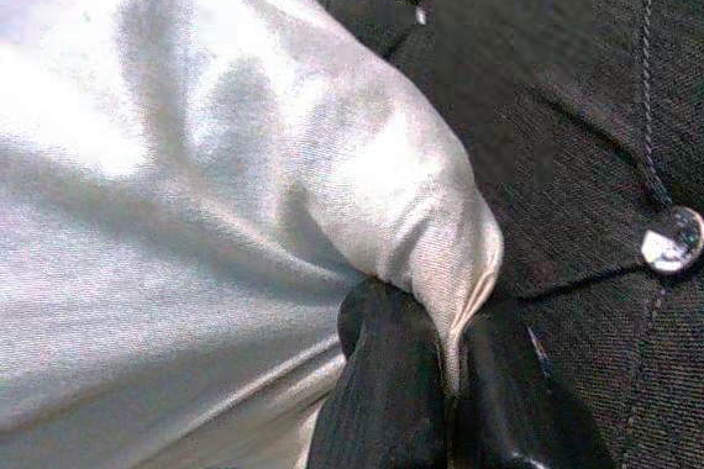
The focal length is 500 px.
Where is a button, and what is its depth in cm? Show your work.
Position in the image: (672, 238)
Edge pixels: (656, 221), (695, 261)
Size in pixels = √((695 − 656)² + (261 − 221)²) = 56 px
Real size ≈ 1.3 cm
Depth = focal length × real size / size in pixels = 500 × 1.3 / 56 = 11.6 cm
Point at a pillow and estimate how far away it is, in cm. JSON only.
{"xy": [222, 220], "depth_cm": 8.9}
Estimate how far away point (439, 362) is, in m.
0.071
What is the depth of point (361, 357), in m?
0.068
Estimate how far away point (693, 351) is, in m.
0.110
